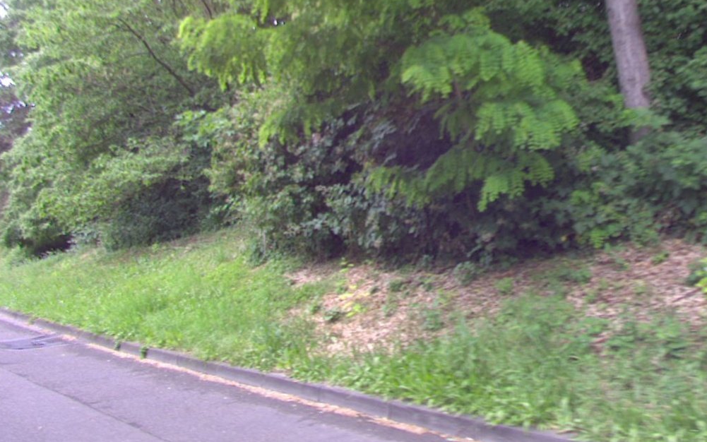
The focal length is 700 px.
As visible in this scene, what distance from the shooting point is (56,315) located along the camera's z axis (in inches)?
561

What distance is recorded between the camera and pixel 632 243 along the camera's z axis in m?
7.37

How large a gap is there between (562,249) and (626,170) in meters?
1.14

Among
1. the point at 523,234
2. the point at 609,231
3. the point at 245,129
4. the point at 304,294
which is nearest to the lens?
the point at 609,231

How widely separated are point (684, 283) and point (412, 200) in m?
3.22

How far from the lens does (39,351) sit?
37.7ft

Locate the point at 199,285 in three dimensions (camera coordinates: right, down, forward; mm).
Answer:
(-2729, 1148, 13296)

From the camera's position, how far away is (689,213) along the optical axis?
22.8 ft

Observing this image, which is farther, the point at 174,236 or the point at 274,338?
the point at 174,236

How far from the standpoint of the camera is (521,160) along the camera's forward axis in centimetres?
785

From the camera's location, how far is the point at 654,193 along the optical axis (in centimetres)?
745

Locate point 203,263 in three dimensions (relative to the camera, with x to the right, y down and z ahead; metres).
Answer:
(-3.14, 0.88, 15.72)

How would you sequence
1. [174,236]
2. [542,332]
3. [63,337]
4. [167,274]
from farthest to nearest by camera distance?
[174,236] > [167,274] > [63,337] > [542,332]

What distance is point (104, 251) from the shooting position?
2396cm

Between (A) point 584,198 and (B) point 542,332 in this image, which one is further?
(A) point 584,198

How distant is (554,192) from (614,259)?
1406mm

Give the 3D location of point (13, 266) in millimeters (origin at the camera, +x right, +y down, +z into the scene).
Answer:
(-13496, 1821, 30798)

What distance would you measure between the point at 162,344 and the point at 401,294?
334 cm

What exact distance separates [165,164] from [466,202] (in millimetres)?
10107

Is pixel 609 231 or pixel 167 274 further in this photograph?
pixel 167 274

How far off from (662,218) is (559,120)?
5.47 ft

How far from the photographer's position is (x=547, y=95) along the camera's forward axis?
717cm

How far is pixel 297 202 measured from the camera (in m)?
10.9
